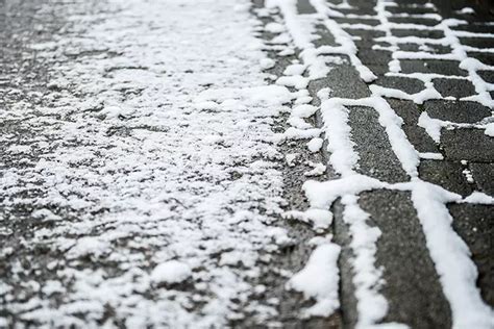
Where along the depth axis is the paving stone at 374,147, counting from the camera? Answer in a sentence.
Answer:
It's 0.857 m away.
which one is more distant the point at 366,100 or the point at 299,231
Tell me briefly.
Answer:
Looks like the point at 366,100.
Is the point at 381,149 less than 0.4 m out from the lens? Return a boolean.
Answer:
False
Checking: how far is the point at 100,176 from my camera right now? Answer in a sentence.
Answer:
The depth is 0.831 m.
